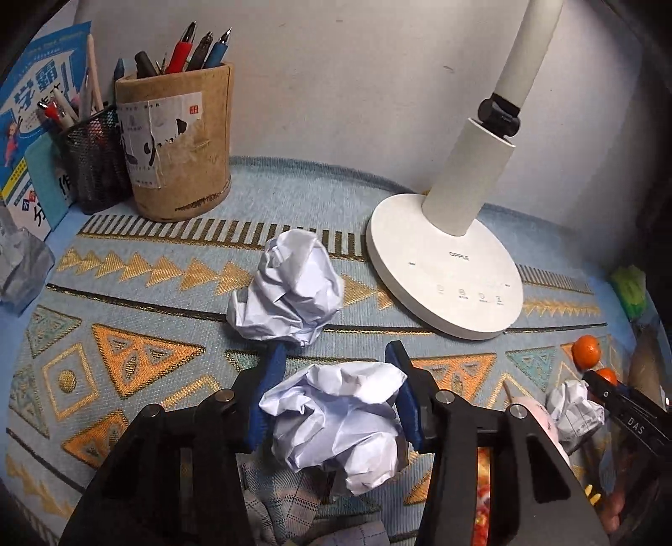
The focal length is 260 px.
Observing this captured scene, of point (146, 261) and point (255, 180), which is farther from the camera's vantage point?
point (255, 180)

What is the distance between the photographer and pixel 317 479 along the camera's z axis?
99mm

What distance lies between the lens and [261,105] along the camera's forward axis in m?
0.194

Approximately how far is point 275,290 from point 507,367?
7.11 inches

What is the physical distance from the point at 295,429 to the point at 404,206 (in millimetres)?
208

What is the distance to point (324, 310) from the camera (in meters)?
0.114

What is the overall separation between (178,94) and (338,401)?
18.7 cm

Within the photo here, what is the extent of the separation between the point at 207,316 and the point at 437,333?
0.152m

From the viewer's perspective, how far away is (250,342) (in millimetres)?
139

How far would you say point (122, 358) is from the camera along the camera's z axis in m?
0.110

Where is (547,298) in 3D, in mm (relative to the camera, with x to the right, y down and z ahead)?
(253, 22, 226)

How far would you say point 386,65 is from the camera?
0.544 feet

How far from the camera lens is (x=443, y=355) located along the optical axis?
158mm

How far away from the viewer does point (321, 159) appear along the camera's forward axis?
0.244 m

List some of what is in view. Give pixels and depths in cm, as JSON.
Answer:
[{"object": "white desk lamp", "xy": [444, 269], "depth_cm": 18.5}, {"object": "pen holder", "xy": [176, 147], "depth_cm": 13.6}, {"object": "crumpled white paper ball", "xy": [336, 419], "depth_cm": 7.5}]

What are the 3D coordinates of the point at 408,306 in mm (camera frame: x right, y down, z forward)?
(51, 18, 169)

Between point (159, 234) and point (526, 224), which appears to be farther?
point (526, 224)

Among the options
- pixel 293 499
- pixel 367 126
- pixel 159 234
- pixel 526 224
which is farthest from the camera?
pixel 526 224
